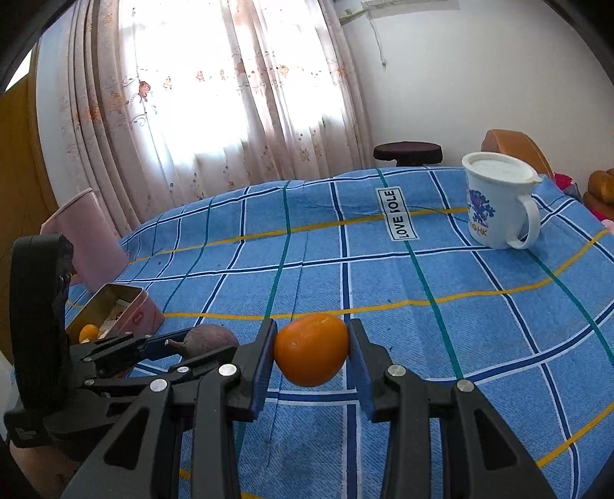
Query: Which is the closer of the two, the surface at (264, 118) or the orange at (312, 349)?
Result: I'd say the orange at (312, 349).
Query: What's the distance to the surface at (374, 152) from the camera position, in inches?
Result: It's roughly 70.2 inches from the lens.
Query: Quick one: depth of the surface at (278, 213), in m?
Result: Estimated at 0.352 meters.
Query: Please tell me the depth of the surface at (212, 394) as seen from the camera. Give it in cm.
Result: About 6.3 centimeters from the camera.
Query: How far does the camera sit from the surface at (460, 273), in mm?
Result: I'd say 202 millimeters.
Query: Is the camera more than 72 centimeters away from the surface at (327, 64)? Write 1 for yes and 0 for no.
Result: 1
